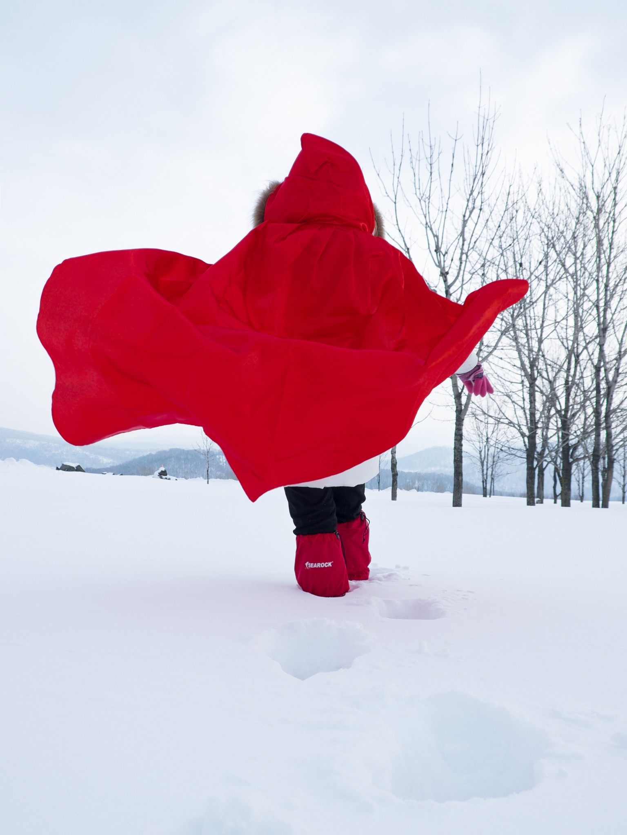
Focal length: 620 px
The range from the camera to the spot at (70, 321) is 218 centimetres.
Along the camera's viewing axis, the black pant leg at (312, 509) is 227 centimetres out.
Seen from the camera, the footprint in snow at (455, 750) lies at a depth of 125 centimetres.
